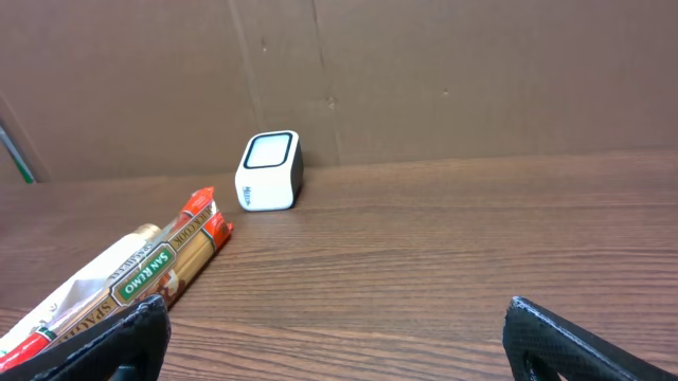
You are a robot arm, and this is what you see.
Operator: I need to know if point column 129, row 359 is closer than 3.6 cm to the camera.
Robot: No.
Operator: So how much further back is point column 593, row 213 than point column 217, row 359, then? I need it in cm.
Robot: 10.3 cm.
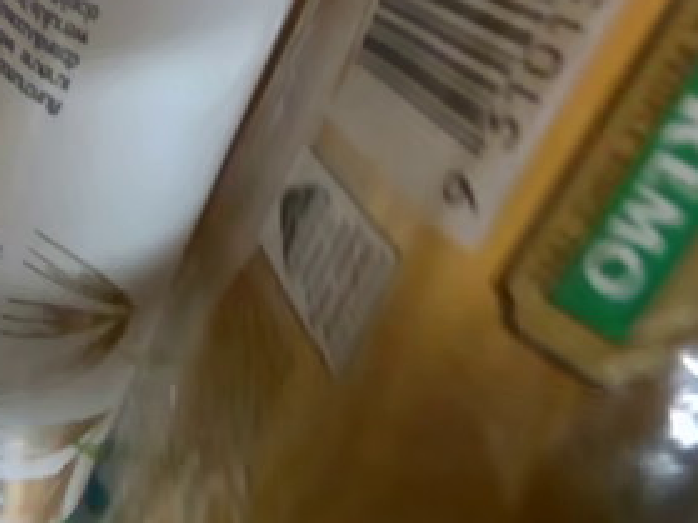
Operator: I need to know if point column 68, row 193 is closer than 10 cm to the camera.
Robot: Yes.
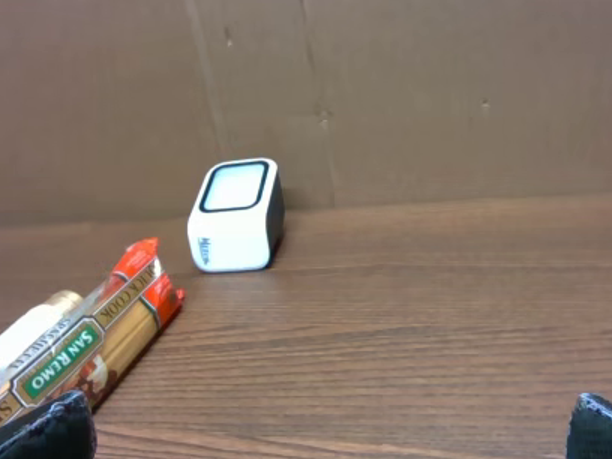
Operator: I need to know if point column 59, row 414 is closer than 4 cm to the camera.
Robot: No.
